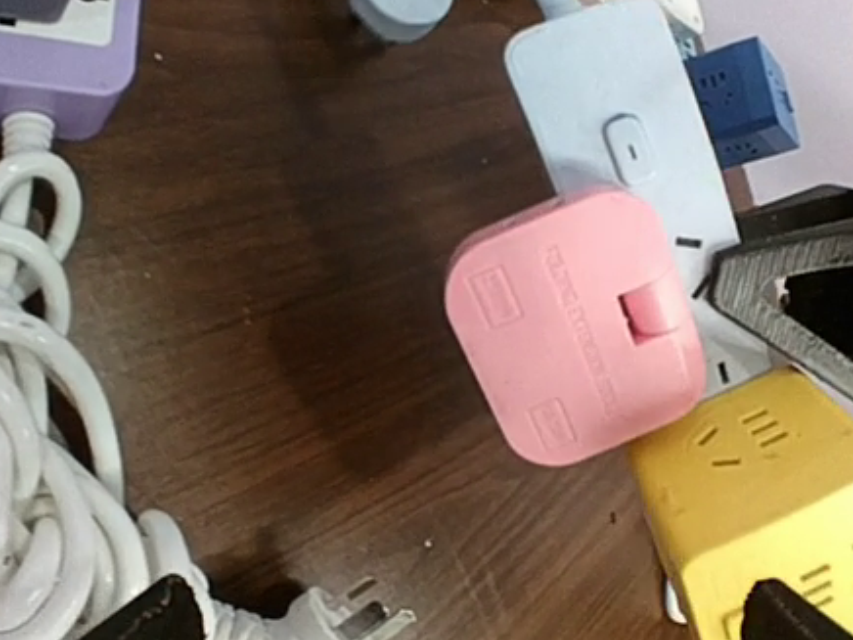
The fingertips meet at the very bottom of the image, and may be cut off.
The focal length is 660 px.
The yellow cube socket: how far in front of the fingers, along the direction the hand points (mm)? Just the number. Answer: 44
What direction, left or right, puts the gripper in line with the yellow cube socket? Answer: right
